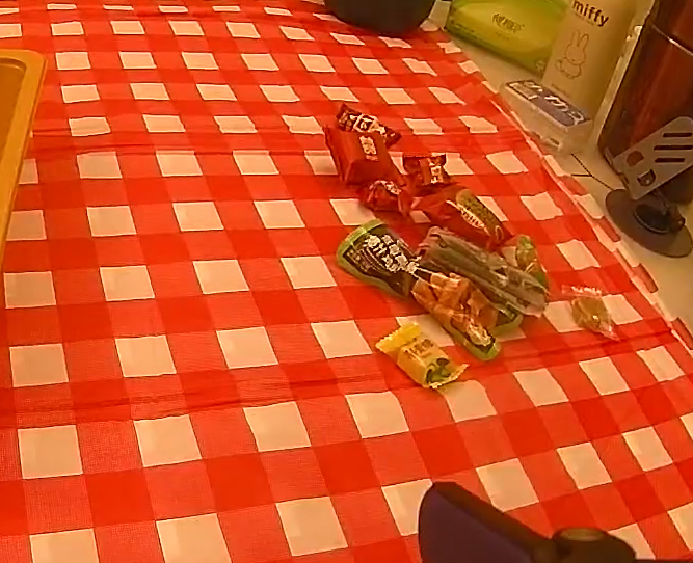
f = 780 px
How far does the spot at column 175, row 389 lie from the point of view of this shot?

37.7 cm.

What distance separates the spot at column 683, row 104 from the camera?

63.8 cm.

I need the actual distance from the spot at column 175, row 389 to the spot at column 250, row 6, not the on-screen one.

51.7 cm.

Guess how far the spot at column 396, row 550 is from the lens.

34.4 cm.

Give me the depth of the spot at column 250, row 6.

76.7 cm.

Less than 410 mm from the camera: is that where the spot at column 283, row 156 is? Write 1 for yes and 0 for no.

0

